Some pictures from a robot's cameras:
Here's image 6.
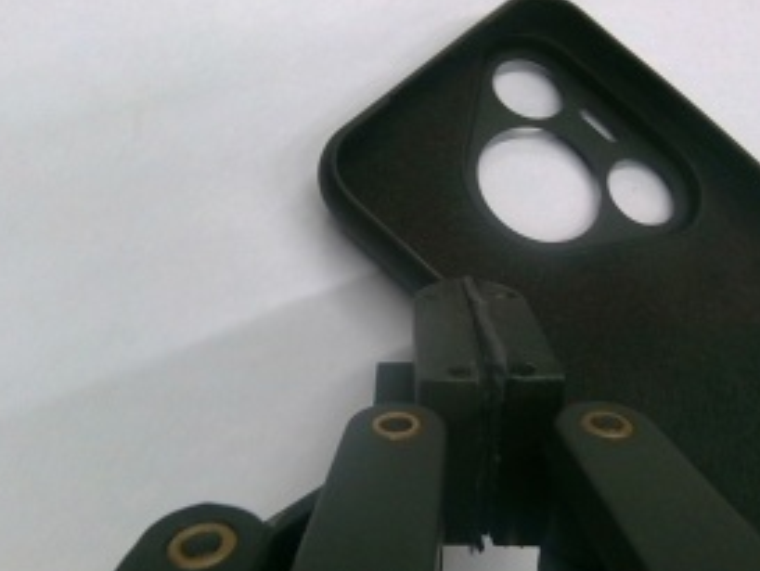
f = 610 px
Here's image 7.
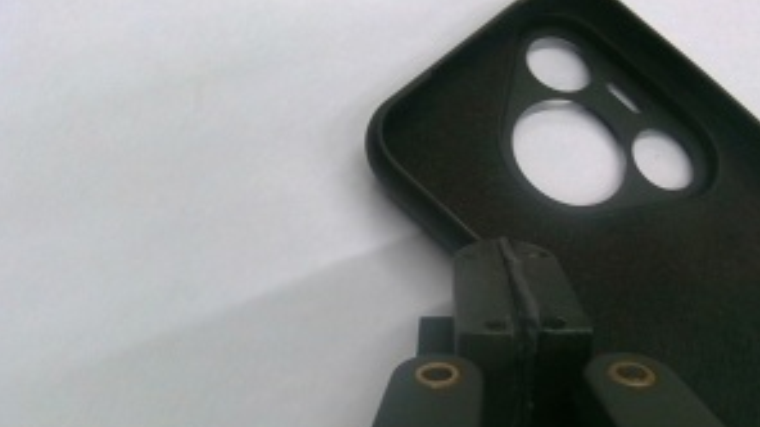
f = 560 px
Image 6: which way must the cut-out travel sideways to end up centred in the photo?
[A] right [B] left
[B]
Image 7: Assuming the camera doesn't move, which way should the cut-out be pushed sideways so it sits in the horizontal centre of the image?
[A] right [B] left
[B]
